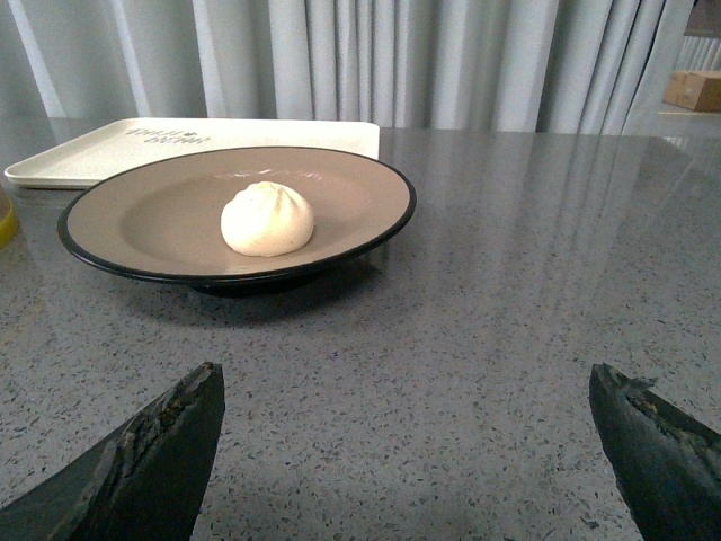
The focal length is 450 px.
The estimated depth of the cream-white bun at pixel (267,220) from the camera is 27.1 centimeters.
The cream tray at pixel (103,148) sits 56.7 centimeters from the camera.
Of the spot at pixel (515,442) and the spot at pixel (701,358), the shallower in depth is the spot at pixel (515,442).
